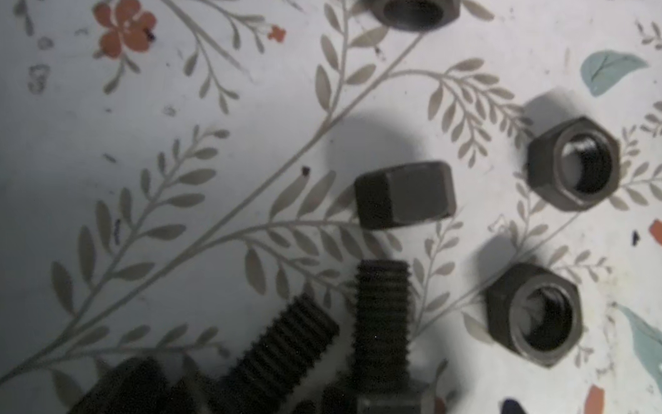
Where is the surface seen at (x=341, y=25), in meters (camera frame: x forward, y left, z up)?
(0.106, -0.003, 0.043)

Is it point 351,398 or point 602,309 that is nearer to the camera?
point 351,398

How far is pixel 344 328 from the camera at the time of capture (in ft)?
0.341

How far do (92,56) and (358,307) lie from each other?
79mm

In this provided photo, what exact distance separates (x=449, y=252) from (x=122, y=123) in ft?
0.267

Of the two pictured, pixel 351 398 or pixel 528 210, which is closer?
pixel 351 398

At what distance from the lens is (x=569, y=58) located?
0.109 m

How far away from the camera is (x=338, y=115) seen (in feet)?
0.345

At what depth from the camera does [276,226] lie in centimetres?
10.4

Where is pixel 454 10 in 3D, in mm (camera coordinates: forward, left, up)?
(92, -29, 43)

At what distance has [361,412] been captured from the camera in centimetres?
8.4

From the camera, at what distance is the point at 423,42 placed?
0.107 meters

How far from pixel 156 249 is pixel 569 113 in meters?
0.110

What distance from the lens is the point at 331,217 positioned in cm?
10.5

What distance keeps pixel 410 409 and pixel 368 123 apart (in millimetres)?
61

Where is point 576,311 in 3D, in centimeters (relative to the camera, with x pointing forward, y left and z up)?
(9.6, -6.0, -2.4)

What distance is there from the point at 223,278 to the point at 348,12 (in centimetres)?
6.8

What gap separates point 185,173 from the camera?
0.339ft

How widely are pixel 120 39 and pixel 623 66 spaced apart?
13.3 centimetres

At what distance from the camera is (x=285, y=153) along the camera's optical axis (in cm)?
10.4
